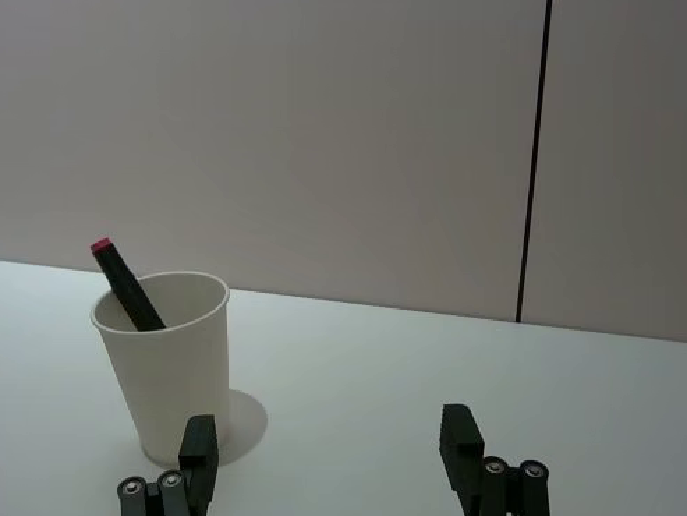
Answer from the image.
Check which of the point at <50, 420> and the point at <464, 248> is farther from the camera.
the point at <464, 248>

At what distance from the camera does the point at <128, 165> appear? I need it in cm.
about 60.3 cm

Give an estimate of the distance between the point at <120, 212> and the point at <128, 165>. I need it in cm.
about 6.4 cm

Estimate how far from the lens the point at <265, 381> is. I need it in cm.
about 46.1 cm

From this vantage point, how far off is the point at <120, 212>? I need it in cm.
about 63.4 cm

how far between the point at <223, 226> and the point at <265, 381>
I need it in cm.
about 20.7 cm

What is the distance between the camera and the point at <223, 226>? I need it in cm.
about 59.9 cm

